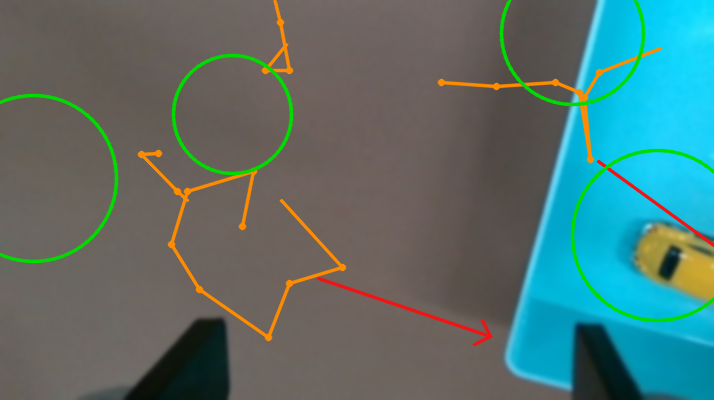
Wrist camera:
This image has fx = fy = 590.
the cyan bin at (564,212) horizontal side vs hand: Right.
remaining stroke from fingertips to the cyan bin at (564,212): 29.5 cm.
